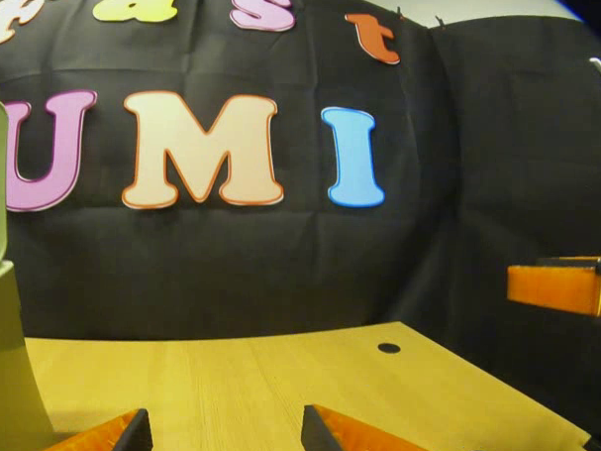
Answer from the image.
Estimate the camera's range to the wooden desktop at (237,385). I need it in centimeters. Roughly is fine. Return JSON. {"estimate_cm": 47}
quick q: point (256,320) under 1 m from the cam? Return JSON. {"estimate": true}
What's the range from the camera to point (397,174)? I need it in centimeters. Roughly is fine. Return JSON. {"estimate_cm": 81}
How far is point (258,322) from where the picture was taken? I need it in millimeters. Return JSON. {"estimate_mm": 718}
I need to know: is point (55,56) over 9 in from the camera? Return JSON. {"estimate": true}
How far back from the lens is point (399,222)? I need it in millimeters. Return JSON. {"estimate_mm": 819}
